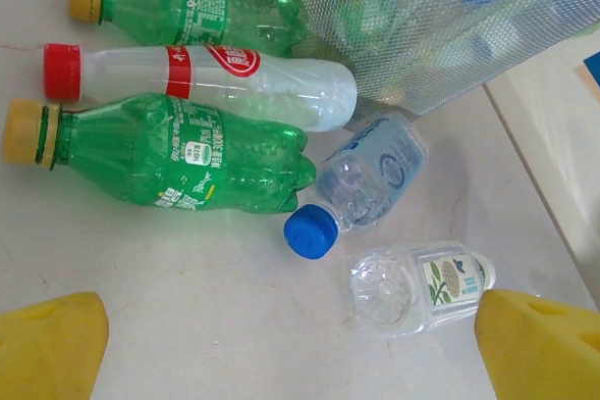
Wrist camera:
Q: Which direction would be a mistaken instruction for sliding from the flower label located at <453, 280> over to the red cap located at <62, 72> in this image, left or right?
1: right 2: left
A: 1
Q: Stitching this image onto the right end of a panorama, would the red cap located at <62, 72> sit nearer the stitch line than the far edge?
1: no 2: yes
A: 2
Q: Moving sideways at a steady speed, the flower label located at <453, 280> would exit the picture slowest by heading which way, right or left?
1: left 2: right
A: 1
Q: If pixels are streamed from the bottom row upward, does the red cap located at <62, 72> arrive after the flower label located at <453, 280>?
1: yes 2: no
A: 1
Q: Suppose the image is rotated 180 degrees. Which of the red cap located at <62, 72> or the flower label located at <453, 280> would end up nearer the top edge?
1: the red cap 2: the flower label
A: 2
